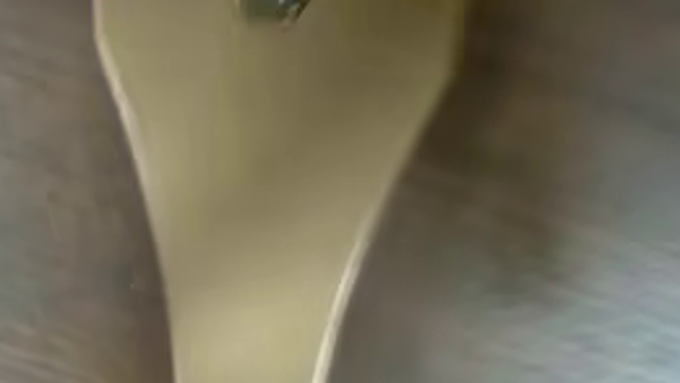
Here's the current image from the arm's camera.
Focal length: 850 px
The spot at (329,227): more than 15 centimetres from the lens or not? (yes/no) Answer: No.
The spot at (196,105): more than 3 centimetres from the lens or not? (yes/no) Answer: Yes.
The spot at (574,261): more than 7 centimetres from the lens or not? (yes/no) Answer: Yes.
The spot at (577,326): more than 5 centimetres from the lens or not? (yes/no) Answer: Yes.
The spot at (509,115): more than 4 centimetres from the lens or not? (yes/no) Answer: Yes.
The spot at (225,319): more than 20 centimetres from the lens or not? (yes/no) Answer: No.
